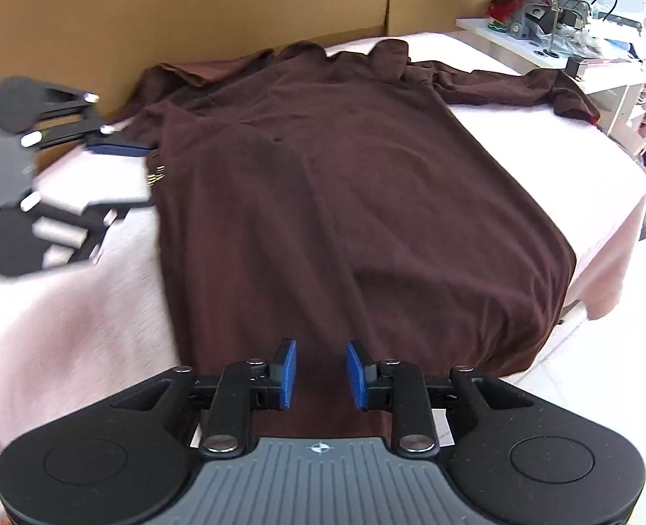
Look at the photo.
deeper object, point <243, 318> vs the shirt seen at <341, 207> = The shirt seen at <341, 207>
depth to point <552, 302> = 21 cm
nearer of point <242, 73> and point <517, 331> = Point <517, 331>
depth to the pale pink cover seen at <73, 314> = 22 cm
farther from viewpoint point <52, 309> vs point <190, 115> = Point <190, 115>
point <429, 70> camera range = 31 cm
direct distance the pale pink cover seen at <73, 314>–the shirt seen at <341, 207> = 23 cm
